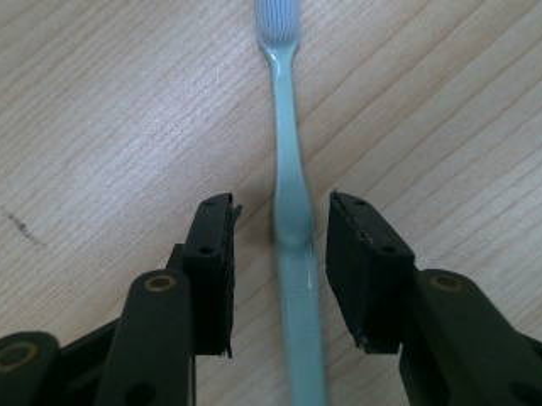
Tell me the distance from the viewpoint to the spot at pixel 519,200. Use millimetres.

123

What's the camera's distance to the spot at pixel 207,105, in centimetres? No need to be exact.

11

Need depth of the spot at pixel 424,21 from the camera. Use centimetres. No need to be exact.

11

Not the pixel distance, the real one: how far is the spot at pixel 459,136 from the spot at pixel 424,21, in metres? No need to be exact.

0.04

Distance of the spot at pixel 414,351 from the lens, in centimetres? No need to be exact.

7

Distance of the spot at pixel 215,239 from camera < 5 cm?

no

